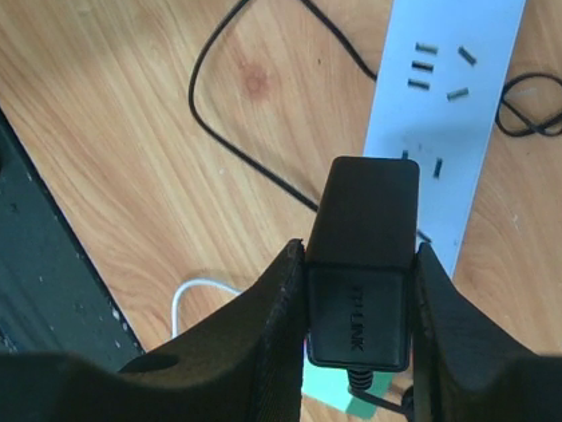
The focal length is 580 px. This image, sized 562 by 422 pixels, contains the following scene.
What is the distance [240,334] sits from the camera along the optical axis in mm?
89

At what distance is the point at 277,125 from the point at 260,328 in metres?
0.167

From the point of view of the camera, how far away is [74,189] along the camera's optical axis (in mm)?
289

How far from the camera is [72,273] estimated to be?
0.309 m

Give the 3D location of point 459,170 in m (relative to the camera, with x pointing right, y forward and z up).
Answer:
(0.066, 0.205, 0.015)

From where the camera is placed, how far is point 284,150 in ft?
0.831

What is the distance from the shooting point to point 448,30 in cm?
18.6

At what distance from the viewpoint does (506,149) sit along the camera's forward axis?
0.226 meters

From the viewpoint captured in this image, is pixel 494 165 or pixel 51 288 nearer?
pixel 494 165

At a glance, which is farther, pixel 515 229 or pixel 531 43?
pixel 515 229

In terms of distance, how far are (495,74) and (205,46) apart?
0.118 metres

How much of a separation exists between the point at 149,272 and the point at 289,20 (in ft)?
0.465

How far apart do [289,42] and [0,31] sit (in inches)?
4.96

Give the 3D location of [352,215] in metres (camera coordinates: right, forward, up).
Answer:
(0.018, 0.138, -0.001)

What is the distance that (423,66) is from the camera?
19.4 cm

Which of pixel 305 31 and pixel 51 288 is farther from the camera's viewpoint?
pixel 51 288

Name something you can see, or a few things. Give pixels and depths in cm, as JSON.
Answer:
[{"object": "black TP-LINK plug adapter", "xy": [363, 219], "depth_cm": 13.7}, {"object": "white power strip", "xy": [466, 30], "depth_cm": 18.5}]

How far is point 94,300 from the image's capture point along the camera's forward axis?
31.2 cm
